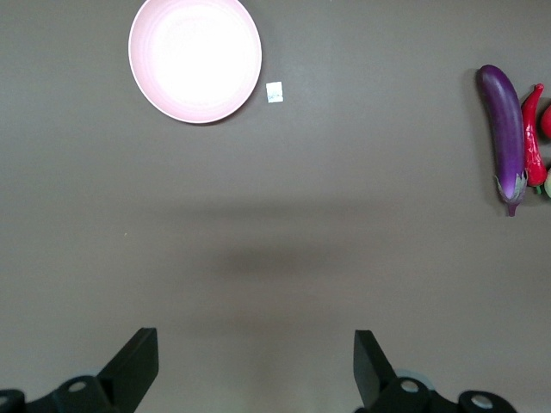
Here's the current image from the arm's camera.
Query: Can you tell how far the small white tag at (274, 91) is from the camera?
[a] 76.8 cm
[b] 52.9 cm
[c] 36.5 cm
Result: [b] 52.9 cm
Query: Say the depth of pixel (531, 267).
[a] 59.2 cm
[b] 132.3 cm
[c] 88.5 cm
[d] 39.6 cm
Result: [a] 59.2 cm
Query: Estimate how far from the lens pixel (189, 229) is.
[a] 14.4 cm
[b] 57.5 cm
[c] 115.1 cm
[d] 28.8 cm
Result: [b] 57.5 cm
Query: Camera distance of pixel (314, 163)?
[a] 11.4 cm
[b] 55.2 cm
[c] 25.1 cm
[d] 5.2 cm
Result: [b] 55.2 cm
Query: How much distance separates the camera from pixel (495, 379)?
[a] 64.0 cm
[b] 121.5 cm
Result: [a] 64.0 cm
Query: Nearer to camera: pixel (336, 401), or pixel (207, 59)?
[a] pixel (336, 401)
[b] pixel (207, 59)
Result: [b] pixel (207, 59)
